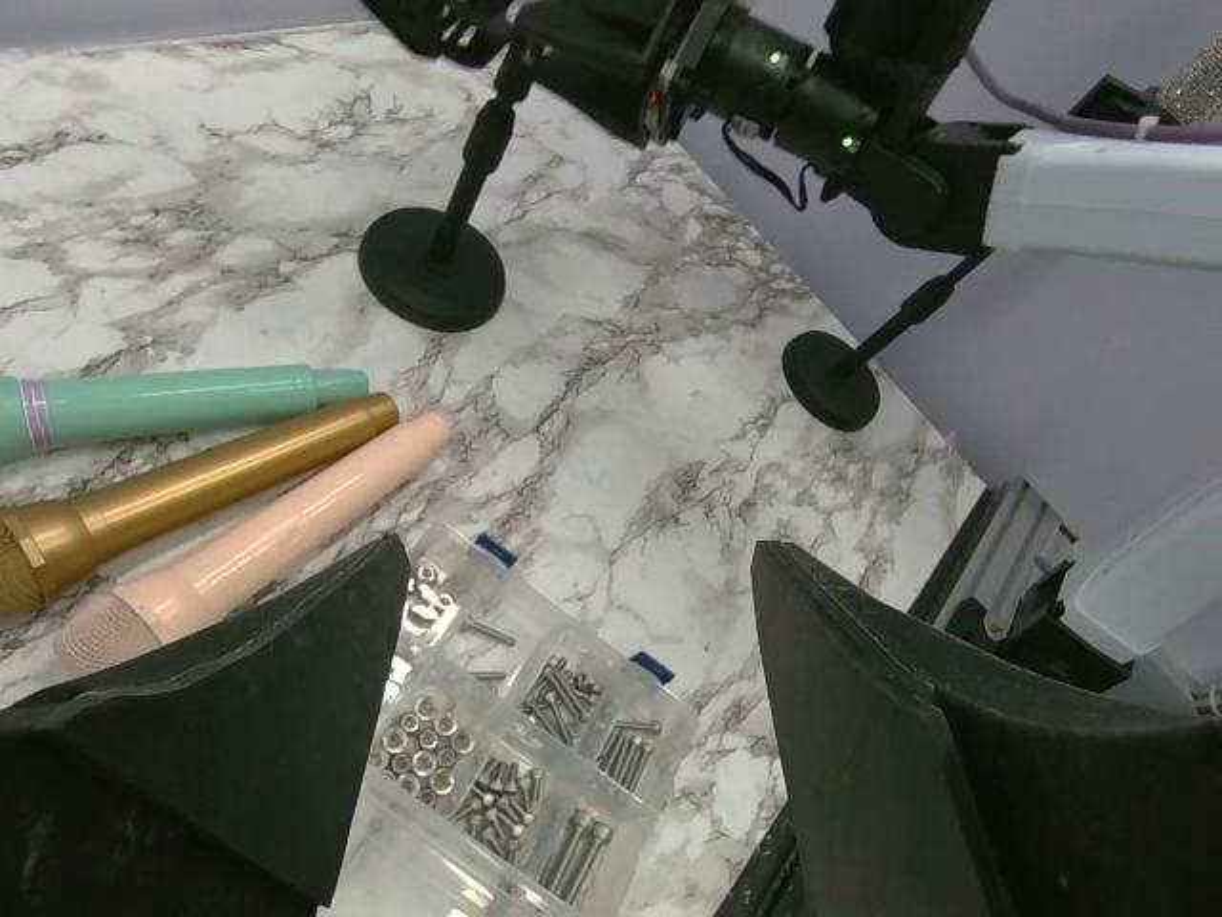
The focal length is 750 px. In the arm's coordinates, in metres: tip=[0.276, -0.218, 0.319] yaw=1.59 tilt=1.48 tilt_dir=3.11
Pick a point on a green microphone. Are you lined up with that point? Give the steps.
Green microphone: at (48, 415)
Spot straight below the gripper: (340, 809)
Gap right in the picture ≈ -0.178 m
Gap up in the picture ≈ 0.159 m
Picture right, in the arm's axes = (cos(yaw), sin(yaw)) = (cos(1.59), sin(1.59)) = (-0.019, 1.000)
Picture up, in the arm's axes = (-sin(yaw), cos(yaw)) = (-1.000, -0.019)
Move = gap right · picture right + gap up · picture up = -0.178 · (-0.019, 1.000) + 0.159 · (-1.000, -0.019) = (-0.156, -0.181) m
Target = tip + move = (0.276, -0.218) + (-0.156, -0.181) = (0.120, -0.399) m
Length of the move = √((-0.156)² + (-0.181)²) = 0.239 m
Lined up (within 0.02 m)? 0.239 ≥ 0.02, so no
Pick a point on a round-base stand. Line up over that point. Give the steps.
Round-base stand: at (455, 295)
Spot straight below the gripper: (340, 809)
Gap right in the picture ≈ 0.010 m
Gap up in the picture ≈ 0.346 m
Picture right, in the arm's axes = (cos(yaw), sin(yaw)) = (cos(1.59), sin(1.59)) = (-0.019, 1.000)
Picture up, in the arm's axes = (-sin(yaw), cos(yaw)) = (-1.000, -0.019)
Move = gap right · picture right + gap up · picture up = 0.010 · (-0.019, 1.000) + 0.346 · (-1.000, -0.019) = (-0.346, 0.003) m
Target = tip + move = (0.276, -0.218) + (-0.346, 0.003) = (-0.070, -0.215) m
Length of the move = √((-0.346)² + 0.003²) = 0.346 m
Lined up already (within 0.02 m)? 0.346 ≥ 0.02, so no
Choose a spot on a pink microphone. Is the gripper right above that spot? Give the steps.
Pink microphone: at (149, 610)
Spot straight below the gripper: (340, 809)
Gap right in the picture ≈ -0.105 m
Gap up in the picture ≈ 0.067 m
Picture right, in the arm's axes = (cos(yaw), sin(yaw)) = (cos(1.59), sin(1.59)) = (-0.019, 1.000)
Picture up, in the arm's axes = (-sin(yaw), cos(yaw)) = (-1.000, -0.019)
Move = gap right · picture right + gap up · picture up = -0.105 · (-0.019, 1.000) + 0.067 · (-1.000, -0.019) = (-0.065, -0.106) m
Target = tip + move = (0.276, -0.218) + (-0.065, -0.106) = (0.211, -0.324) m
Length of the move = √((-0.065)² + (-0.106)²) = 0.124 m
Lined up (within 0.02 m)? 0.124 ≥ 0.02, so no
